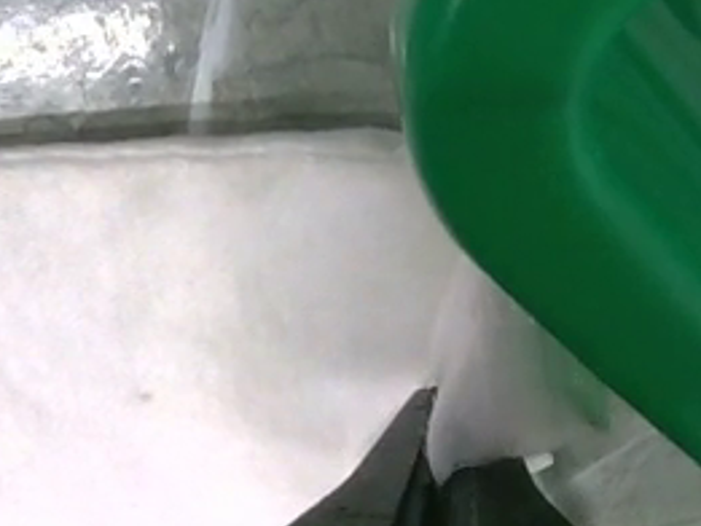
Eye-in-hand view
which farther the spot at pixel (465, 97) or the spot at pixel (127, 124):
The spot at pixel (127, 124)
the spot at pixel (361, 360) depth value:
15.5 cm
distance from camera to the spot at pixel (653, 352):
7.8 cm
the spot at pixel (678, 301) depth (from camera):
7.6 cm
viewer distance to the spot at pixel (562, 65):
6.4 cm
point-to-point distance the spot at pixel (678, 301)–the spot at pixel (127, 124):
7.9 cm
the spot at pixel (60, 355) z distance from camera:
15.1 cm
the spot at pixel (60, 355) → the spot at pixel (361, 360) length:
4.1 cm
